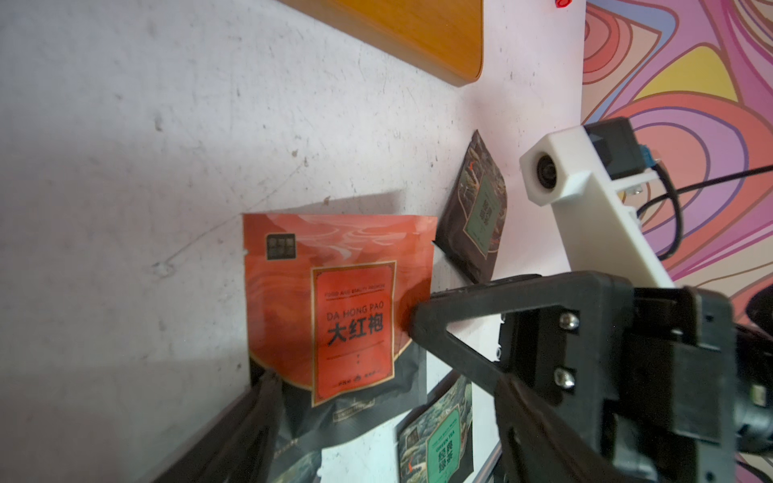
How much approach distance remains between the fingertips and the green label at pixel (444,443)? 38 mm
What planar nudge makes the fingers point straight at the green label at pixel (444,443)? 37 mm right, 105 mm down
